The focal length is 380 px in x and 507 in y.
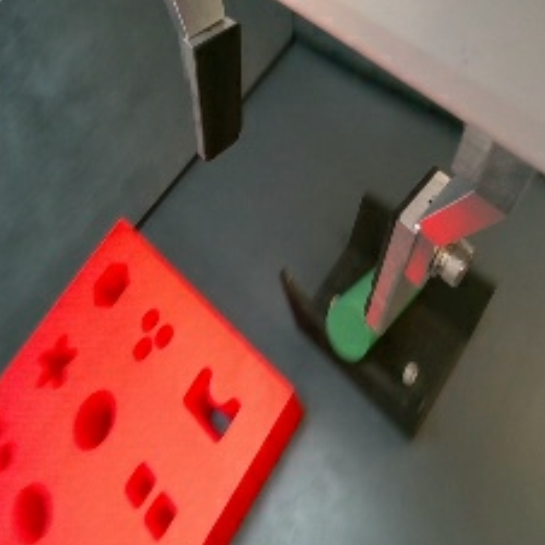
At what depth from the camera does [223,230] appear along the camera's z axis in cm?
40.9

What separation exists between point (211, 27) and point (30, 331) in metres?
0.37

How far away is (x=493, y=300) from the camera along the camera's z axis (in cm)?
31.3

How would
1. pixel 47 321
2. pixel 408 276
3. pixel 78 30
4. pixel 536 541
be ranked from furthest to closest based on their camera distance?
pixel 78 30 → pixel 47 321 → pixel 536 541 → pixel 408 276

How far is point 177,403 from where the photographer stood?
0.954 feet

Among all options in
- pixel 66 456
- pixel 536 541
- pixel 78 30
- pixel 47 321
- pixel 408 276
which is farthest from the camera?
pixel 78 30

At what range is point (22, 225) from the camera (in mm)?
391

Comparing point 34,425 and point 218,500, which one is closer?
point 218,500

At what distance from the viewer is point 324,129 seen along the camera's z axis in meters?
0.43

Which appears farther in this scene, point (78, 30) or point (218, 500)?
point (78, 30)

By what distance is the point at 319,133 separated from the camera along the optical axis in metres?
0.43

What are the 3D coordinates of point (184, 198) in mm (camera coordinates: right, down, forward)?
(-102, -64, 439)

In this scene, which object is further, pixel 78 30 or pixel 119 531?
pixel 78 30

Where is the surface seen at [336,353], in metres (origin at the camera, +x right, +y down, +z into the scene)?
(0.049, 0.047, 0.291)

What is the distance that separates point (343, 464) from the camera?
0.29 metres

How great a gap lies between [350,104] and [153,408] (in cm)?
32.0

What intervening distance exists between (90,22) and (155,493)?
0.36 metres

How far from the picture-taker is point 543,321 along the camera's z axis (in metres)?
0.30

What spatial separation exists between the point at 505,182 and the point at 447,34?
0.113 ft

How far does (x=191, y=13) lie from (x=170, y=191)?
0.33m

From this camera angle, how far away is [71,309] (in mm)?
353

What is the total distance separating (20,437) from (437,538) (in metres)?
0.34

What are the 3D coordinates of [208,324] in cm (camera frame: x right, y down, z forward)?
(-5.3, 3.2, 31.1)
